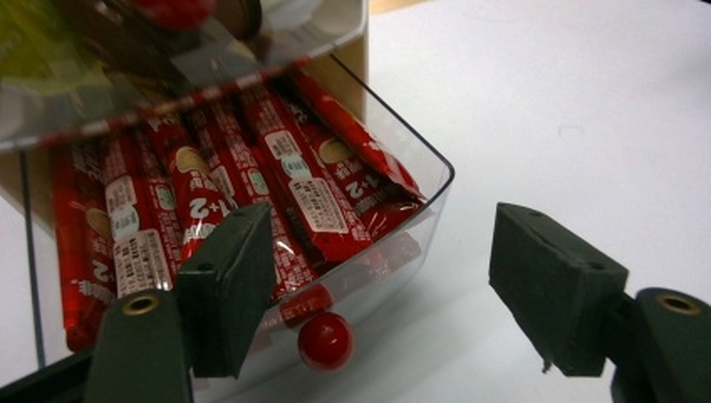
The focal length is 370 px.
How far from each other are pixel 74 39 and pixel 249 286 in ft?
0.264

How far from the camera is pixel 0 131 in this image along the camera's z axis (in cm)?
9.3

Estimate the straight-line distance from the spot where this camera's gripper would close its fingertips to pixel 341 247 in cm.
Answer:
1.8

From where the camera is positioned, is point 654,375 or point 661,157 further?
point 661,157

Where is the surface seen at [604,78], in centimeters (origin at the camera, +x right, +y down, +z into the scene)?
(20.0, -9.9, 29.0)

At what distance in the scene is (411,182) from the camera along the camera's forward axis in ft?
0.434

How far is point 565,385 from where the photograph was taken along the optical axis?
0.148 meters

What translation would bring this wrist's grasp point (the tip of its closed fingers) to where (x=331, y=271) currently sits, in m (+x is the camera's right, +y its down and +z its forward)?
(-0.017, 0.015, 0.003)

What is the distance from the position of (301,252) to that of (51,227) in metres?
0.080

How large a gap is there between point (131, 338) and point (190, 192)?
0.248 feet

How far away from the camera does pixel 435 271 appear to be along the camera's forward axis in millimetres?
183

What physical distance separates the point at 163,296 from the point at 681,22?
1.593 ft

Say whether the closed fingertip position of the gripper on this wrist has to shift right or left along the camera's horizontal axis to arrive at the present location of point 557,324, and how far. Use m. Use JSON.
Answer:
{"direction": "right", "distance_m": 0.030}

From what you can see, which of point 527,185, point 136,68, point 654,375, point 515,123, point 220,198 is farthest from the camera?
point 515,123

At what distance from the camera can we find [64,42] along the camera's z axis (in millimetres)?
94

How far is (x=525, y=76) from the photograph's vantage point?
0.965 ft

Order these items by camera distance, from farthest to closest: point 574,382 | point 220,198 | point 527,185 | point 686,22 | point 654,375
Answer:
point 686,22 > point 527,185 > point 574,382 > point 220,198 > point 654,375

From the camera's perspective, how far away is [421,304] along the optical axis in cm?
17.2

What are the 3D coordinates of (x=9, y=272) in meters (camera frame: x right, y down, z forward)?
(-0.181, 0.037, 0.189)

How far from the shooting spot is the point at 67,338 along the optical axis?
0.292 feet

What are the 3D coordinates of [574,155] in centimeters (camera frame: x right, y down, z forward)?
(14.1, -3.0, 23.4)

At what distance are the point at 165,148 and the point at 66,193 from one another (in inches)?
1.37

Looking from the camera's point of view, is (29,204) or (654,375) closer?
(654,375)

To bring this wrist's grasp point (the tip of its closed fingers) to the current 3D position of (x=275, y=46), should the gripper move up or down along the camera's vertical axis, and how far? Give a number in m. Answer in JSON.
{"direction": "up", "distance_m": 0.055}

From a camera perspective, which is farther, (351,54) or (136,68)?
(351,54)

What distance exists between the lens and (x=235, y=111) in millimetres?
158

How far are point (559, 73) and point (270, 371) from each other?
1.002ft
